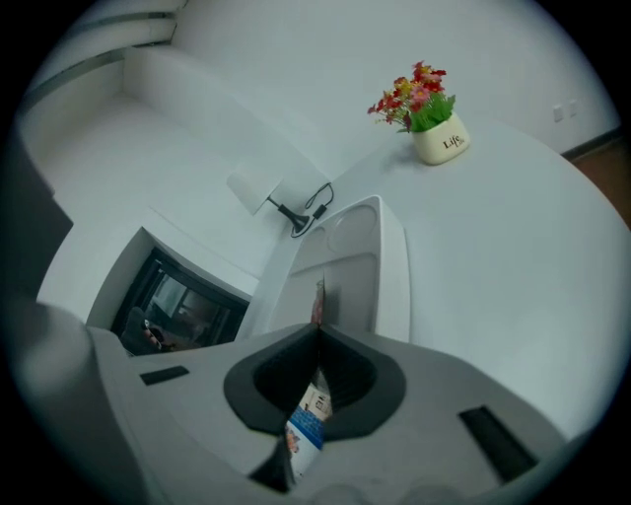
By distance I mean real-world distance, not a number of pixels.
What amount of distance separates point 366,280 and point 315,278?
0.083m

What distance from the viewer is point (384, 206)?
18.9 cm

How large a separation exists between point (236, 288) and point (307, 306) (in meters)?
0.617

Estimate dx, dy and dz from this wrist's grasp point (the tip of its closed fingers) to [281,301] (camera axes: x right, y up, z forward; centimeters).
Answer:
(-5.4, -3.5, 13.8)

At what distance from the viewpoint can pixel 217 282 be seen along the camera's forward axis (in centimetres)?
70.3

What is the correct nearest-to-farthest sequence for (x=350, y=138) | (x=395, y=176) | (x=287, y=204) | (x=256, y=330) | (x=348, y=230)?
(x=348, y=230)
(x=395, y=176)
(x=256, y=330)
(x=350, y=138)
(x=287, y=204)

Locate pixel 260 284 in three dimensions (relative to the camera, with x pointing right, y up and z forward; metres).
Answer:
(-0.263, -0.160, 0.661)

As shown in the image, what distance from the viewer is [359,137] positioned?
594 millimetres

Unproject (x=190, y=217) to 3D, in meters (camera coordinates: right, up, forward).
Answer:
(-0.602, 0.157, 0.575)

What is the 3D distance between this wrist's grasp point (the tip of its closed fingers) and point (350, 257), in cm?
9.3

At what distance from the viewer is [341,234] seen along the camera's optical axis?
217mm

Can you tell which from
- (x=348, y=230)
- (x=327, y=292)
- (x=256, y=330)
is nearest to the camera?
(x=327, y=292)

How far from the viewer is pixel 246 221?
30.40 inches

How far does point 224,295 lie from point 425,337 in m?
0.986

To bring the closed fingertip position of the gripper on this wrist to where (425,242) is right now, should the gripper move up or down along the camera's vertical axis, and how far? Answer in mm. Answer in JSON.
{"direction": "up", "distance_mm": 65}

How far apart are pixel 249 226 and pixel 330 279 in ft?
2.409

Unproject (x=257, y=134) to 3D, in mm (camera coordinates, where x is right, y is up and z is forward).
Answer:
(-299, 587, 611)

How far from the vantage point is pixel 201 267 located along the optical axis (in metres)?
0.562

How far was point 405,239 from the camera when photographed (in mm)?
220

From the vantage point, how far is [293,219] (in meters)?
0.647

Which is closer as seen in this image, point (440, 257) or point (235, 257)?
point (440, 257)

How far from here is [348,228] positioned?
21.3cm

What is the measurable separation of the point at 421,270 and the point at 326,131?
2.406ft

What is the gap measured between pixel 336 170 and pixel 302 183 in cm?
21.8

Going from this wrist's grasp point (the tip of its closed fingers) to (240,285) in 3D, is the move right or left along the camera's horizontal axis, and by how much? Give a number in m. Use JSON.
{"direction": "left", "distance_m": 0.360}

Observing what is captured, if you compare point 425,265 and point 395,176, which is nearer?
point 425,265

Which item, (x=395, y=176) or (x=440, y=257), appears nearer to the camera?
(x=440, y=257)
